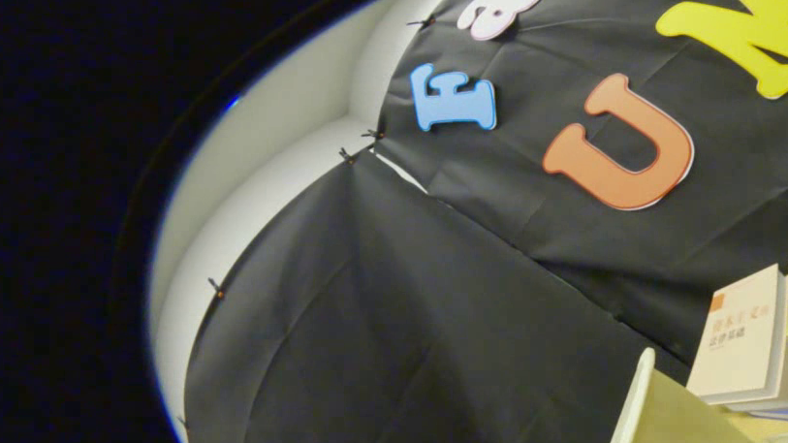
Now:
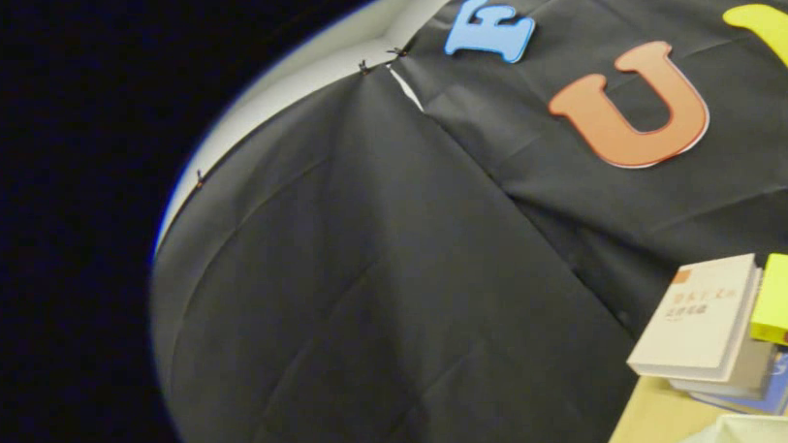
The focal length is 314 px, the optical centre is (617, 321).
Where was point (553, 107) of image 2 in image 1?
[547, 166]
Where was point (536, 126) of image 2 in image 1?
[539, 188]
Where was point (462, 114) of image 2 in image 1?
[466, 190]
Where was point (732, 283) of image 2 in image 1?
[763, 299]
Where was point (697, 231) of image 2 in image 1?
[720, 253]
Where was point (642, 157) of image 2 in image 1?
[646, 196]
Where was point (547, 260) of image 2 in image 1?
[591, 311]
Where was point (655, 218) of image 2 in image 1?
[678, 251]
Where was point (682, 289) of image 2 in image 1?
[720, 315]
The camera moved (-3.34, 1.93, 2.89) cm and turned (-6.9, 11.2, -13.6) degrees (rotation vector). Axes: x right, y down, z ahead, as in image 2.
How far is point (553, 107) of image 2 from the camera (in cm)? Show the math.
Same point in image 1: (547, 166)
Lens distortion: too large to triangulate
Depth: about 57.9 cm
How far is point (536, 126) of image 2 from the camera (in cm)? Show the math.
Same point in image 1: (539, 188)
Lens distortion: too large to triangulate
Depth: about 63.6 cm
